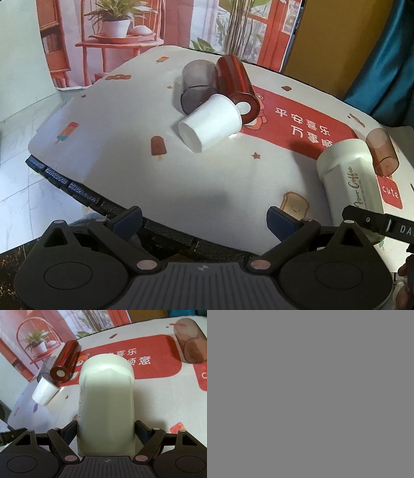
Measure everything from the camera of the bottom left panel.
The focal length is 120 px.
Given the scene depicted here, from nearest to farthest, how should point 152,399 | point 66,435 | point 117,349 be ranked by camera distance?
point 66,435, point 152,399, point 117,349

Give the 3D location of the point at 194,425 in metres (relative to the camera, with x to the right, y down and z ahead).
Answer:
(0.130, 0.044, 0.129)

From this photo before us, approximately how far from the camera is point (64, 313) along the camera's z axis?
617 millimetres

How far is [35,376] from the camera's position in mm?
538

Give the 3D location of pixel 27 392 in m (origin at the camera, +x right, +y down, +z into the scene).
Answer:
(-0.338, -0.006, 0.458)

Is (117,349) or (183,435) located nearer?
(183,435)

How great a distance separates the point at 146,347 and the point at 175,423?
216mm

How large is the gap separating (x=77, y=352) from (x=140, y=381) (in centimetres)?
28.3

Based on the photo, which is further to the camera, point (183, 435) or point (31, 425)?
point (31, 425)

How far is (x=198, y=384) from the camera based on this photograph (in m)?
0.160

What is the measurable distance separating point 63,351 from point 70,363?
7.2 cm

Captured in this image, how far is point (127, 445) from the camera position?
10.7 cm

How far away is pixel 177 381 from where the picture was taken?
185mm

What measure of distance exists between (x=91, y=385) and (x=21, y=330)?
100.6cm

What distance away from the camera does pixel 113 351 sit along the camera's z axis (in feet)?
1.109

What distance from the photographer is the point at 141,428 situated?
0.357 ft

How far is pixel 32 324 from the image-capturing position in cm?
67.2

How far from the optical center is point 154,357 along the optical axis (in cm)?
24.7

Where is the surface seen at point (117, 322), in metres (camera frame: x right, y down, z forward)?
(0.085, -0.441, 0.640)

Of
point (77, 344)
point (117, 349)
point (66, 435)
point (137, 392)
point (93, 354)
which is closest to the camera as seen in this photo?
point (66, 435)

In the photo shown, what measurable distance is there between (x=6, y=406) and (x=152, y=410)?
2.200 m

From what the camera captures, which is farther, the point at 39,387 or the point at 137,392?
the point at 39,387

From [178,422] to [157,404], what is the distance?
1.83 inches
